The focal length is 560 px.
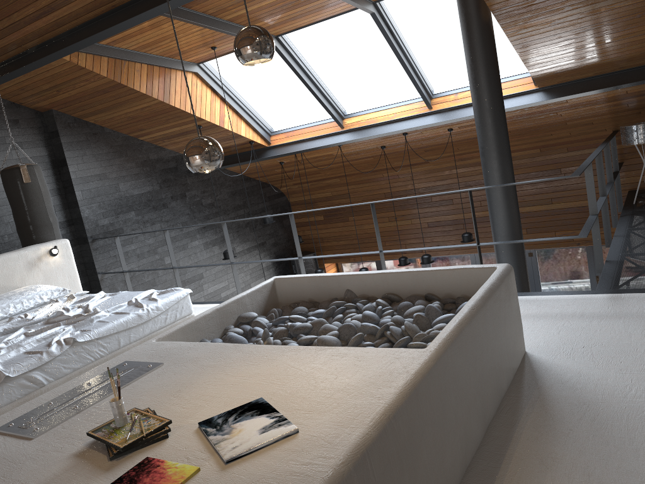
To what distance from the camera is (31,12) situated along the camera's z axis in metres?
4.91

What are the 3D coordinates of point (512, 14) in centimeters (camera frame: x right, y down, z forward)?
(166, -199, 490)

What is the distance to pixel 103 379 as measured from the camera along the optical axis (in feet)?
9.14

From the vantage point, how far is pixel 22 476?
77.2 inches

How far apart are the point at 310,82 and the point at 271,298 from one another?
152 inches

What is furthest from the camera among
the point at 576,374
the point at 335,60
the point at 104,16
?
the point at 335,60

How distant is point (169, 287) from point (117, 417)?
6522 millimetres

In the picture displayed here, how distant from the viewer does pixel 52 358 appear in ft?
11.0

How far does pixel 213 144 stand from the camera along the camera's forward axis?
6.58ft

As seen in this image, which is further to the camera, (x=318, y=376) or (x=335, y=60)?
(x=335, y=60)

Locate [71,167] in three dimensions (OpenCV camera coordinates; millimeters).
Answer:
(-3251, -944, 7235)

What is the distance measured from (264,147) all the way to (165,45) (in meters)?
2.45

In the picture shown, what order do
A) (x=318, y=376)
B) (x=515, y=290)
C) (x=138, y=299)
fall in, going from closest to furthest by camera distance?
(x=318, y=376), (x=515, y=290), (x=138, y=299)

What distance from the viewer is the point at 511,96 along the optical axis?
21.7 feet

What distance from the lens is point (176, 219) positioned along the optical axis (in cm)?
868

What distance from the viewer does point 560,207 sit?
8660 millimetres

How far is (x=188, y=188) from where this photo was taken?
893 cm

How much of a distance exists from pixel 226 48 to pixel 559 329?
5093 millimetres

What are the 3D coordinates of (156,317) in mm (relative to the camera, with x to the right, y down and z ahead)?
(-1208, 556, 4065)

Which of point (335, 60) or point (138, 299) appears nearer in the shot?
point (138, 299)

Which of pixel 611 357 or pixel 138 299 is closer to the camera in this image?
pixel 611 357

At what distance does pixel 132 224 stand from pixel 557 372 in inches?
251

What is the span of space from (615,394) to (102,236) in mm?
6550
